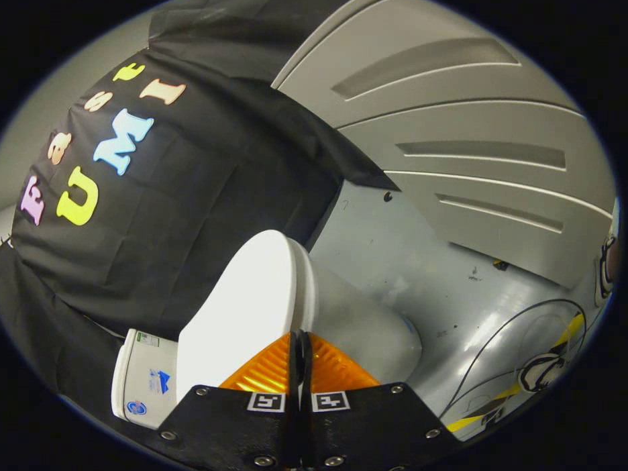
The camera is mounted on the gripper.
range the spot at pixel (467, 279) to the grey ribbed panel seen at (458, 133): 41.1 cm
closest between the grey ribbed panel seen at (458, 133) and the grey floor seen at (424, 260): the grey ribbed panel
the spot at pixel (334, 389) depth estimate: 7.5 cm
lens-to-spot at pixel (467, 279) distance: 41.4 cm
